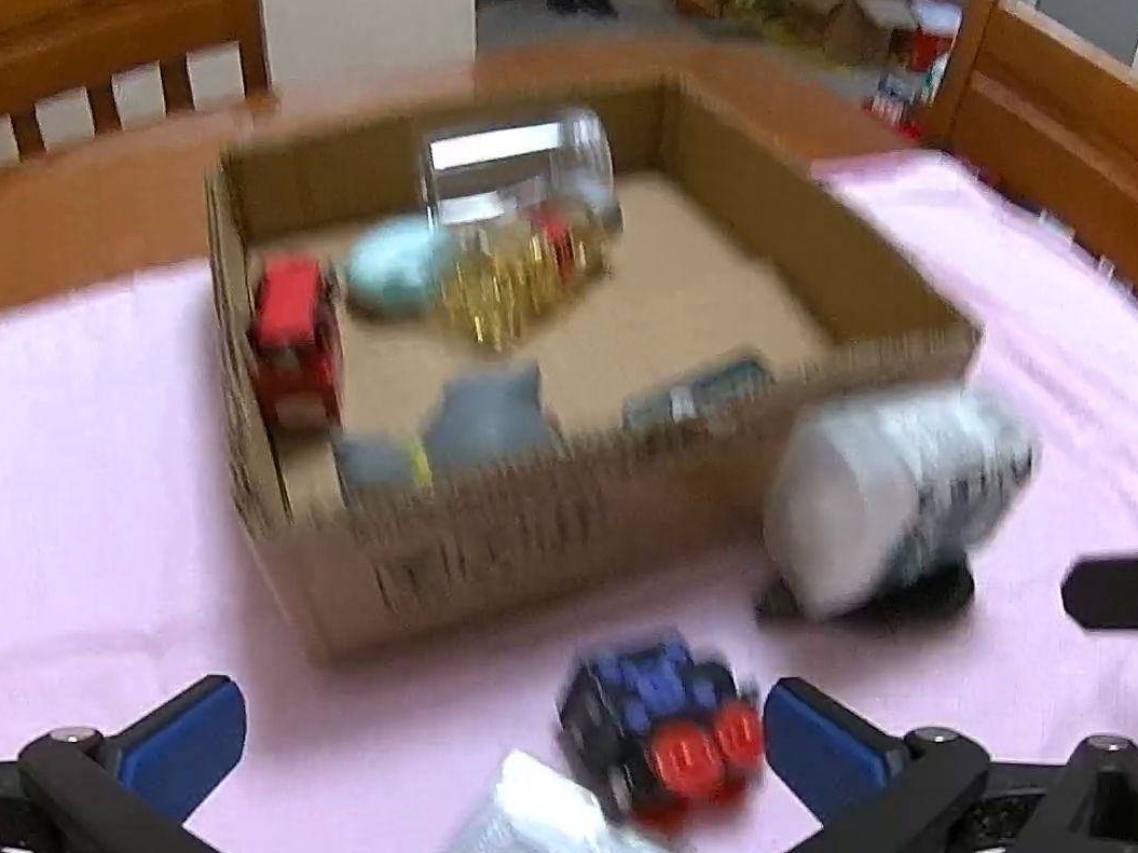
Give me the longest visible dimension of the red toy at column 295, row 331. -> Roughly 65 millimetres
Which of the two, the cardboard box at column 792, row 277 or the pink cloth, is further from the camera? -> The cardboard box
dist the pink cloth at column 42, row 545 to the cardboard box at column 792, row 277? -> Roughly 345 millimetres
